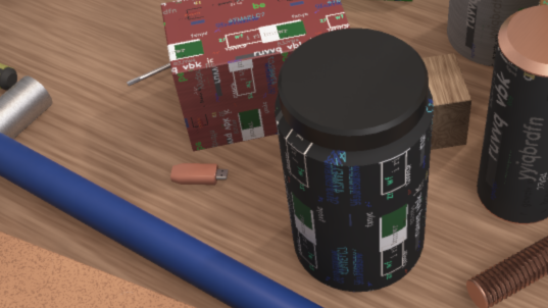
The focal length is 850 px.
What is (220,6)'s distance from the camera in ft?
1.829

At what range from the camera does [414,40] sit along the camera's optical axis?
62.8cm

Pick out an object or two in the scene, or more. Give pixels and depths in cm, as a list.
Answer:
- plug [197,173]: 55.5 cm
- box [242,53]: 52.7 cm
- jar [355,156]: 40.0 cm

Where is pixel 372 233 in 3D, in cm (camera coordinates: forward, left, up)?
(44.3, -5.2, -4.1)

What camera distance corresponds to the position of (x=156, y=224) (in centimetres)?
51.0

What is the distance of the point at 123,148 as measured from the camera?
0.586 meters

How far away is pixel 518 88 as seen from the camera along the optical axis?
42.9 centimetres

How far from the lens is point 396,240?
1.498ft

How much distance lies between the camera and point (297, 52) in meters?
0.425

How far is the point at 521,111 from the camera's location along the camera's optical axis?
0.439 meters
